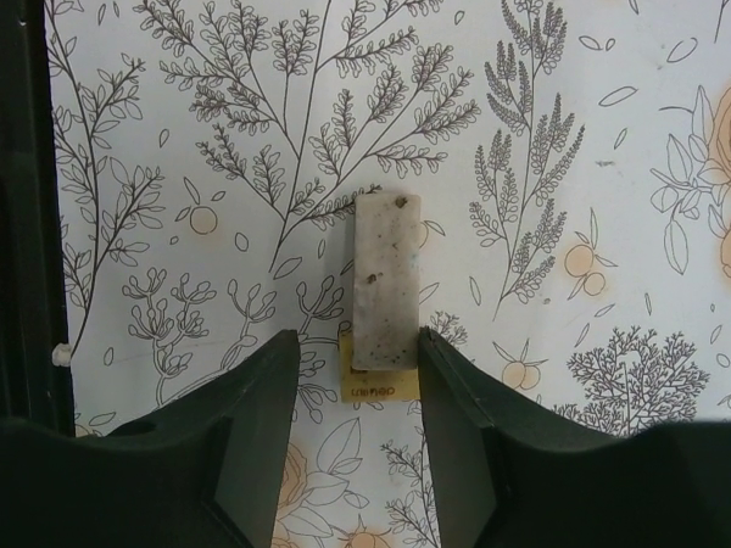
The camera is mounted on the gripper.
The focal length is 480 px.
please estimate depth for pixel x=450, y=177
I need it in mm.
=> Estimated at 159 mm.
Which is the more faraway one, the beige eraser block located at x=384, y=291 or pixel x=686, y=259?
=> Pixel x=686, y=259, it's more distant.
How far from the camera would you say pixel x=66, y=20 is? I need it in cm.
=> Pixel x=66, y=20 sits about 14 cm away.
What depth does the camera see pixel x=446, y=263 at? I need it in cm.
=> Roughly 17 cm from the viewpoint.
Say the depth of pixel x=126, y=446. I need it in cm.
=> Pixel x=126, y=446 sits about 4 cm away.
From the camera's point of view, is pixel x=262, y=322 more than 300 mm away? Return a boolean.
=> False
